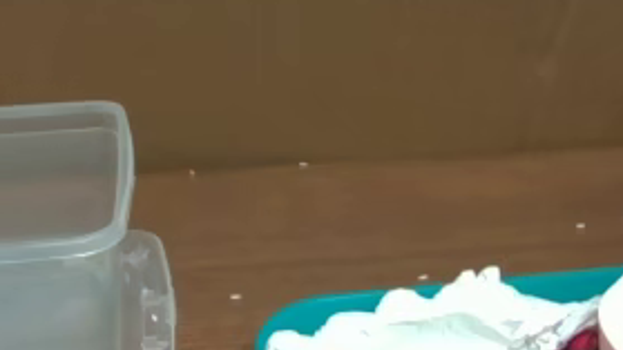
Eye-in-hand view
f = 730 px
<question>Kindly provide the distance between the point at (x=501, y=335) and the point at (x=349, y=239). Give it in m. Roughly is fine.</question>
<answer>It comes to 0.17m.</answer>
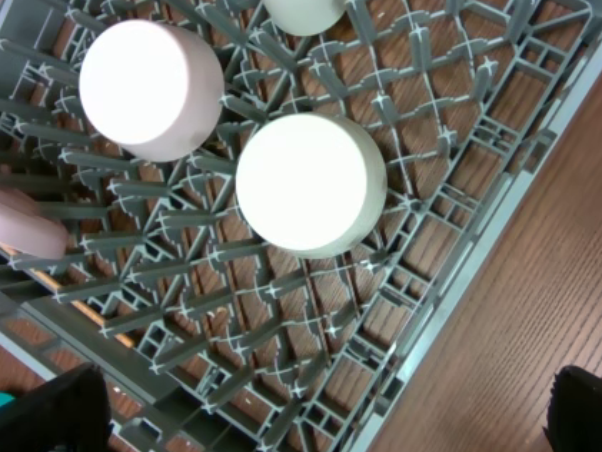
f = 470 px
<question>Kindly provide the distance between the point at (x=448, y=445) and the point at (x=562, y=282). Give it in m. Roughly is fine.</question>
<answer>It comes to 0.17m.</answer>
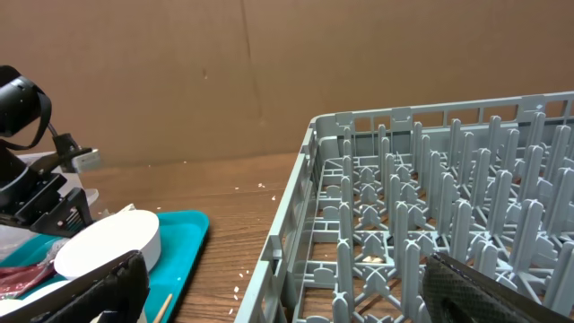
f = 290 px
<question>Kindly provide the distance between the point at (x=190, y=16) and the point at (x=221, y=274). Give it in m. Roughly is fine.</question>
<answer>It comes to 0.47m.</answer>
